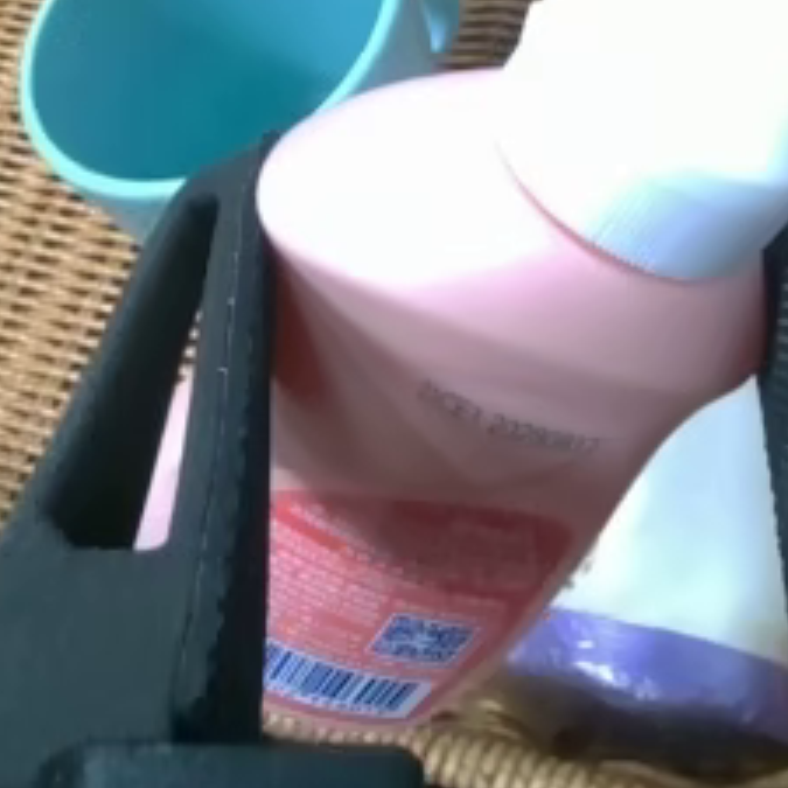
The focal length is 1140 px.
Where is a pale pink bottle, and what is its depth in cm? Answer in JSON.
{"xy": [499, 337], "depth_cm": 9.3}
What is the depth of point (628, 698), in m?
0.187
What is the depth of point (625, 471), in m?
0.107
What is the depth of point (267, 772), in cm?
5.9
